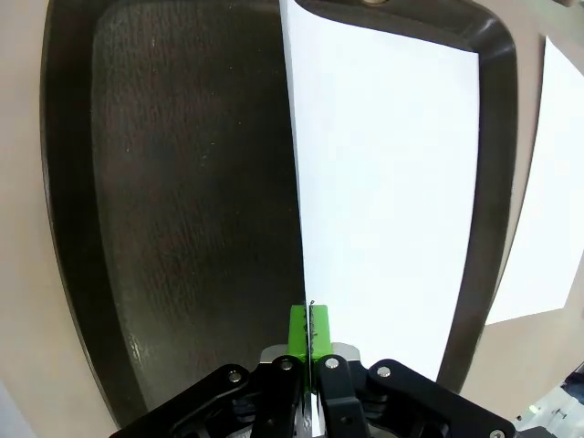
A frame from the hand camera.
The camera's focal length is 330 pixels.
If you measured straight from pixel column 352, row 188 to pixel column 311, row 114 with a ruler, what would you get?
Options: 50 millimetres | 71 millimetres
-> 50 millimetres
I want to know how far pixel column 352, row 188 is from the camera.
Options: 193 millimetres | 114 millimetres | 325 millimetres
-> 193 millimetres
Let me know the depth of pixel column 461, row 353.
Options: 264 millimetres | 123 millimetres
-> 264 millimetres
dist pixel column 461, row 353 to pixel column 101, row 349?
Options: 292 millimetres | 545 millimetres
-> 292 millimetres
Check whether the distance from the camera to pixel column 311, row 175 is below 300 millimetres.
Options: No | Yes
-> Yes
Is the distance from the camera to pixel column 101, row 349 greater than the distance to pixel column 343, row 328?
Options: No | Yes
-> No
